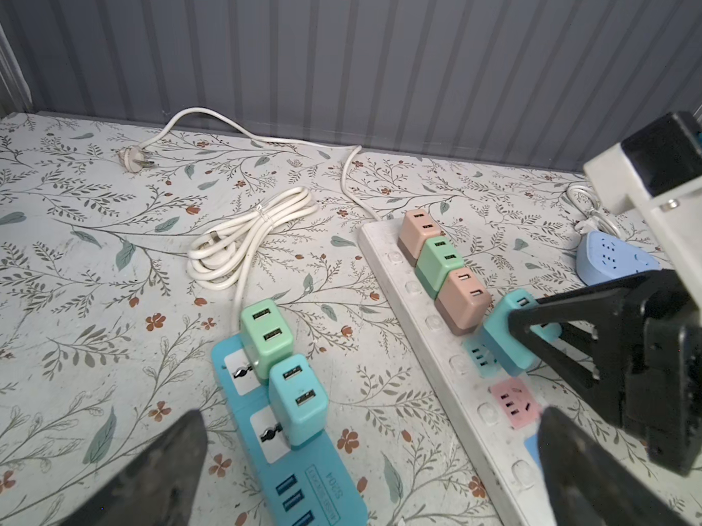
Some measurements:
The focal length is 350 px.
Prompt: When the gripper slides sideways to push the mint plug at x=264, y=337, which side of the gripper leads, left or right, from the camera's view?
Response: left

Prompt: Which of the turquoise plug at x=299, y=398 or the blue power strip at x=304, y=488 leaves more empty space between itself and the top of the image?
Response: the blue power strip

